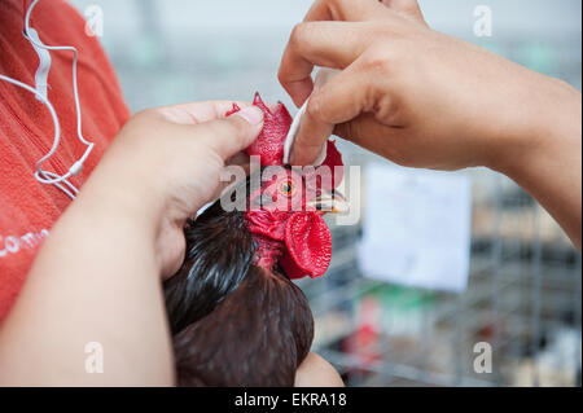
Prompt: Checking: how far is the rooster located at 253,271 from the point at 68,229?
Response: 5.0 inches

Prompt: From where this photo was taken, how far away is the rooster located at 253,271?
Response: 15.3 inches

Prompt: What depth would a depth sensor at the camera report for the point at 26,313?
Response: 10.8 inches

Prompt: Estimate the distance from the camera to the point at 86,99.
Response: 18.1 inches

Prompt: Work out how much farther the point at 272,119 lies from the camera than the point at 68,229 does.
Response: 4.3 inches

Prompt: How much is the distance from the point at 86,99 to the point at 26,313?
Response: 8.7 inches

